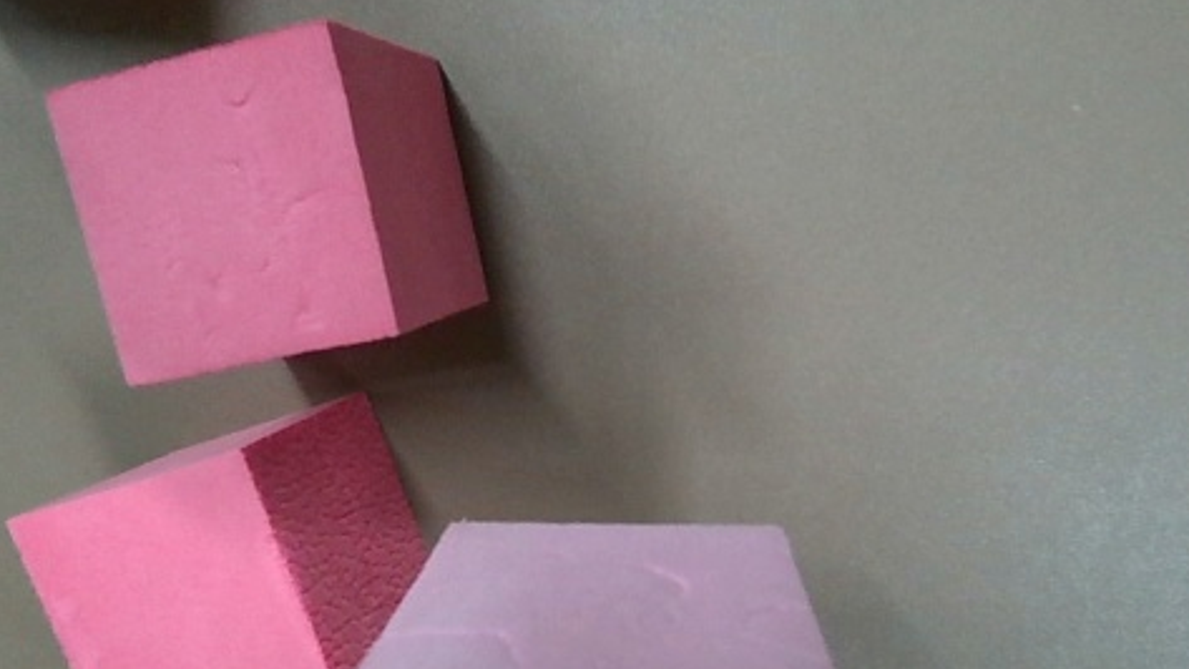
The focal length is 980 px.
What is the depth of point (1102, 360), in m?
0.230
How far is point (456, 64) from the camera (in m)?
0.234
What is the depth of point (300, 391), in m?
0.257
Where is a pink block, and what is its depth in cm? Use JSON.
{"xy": [270, 197], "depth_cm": 18.5}
